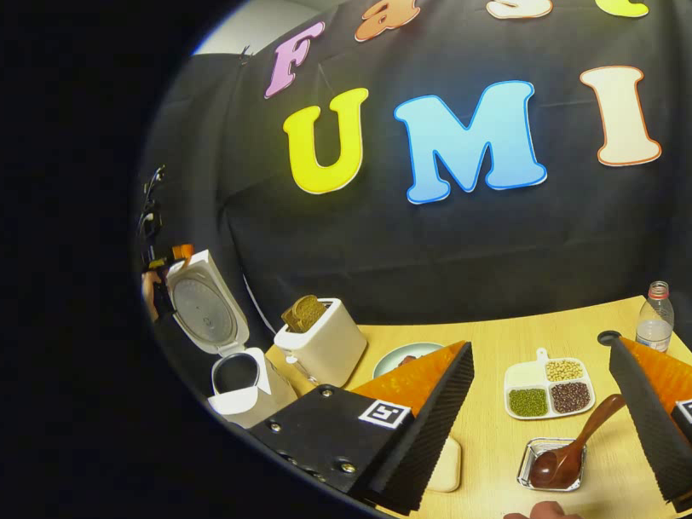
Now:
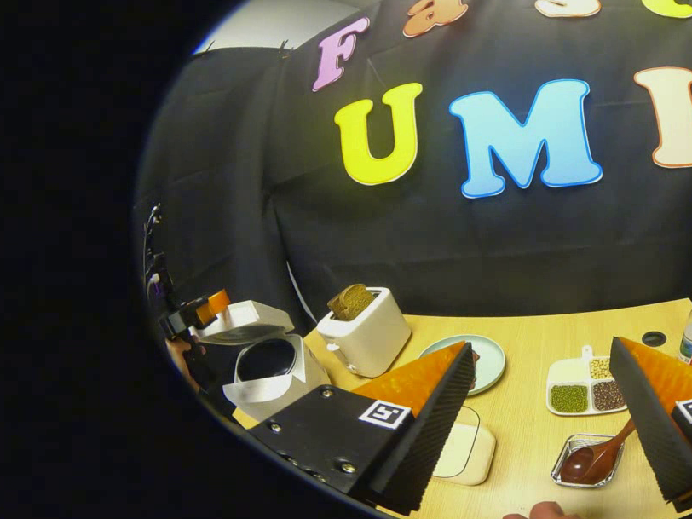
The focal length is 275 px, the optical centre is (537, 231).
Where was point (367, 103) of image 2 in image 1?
[315, 110]
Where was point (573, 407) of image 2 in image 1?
[533, 411]
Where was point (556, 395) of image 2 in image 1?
[515, 400]
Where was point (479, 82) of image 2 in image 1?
[425, 86]
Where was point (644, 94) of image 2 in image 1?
[590, 93]
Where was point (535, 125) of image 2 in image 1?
[479, 128]
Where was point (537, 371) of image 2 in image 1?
[493, 376]
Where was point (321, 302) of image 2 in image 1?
[276, 315]
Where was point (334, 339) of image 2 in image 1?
[291, 352]
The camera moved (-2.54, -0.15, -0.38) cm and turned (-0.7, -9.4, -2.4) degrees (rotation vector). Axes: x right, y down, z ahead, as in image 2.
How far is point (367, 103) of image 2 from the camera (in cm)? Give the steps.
Same point in image 1: (315, 110)
Lens distortion: too large to triangulate
Estimated depth ≈ 67.5 cm
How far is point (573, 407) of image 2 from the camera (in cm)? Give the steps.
Same point in image 1: (533, 411)
Lens distortion: too large to triangulate
Estimated depth ≈ 42.0 cm
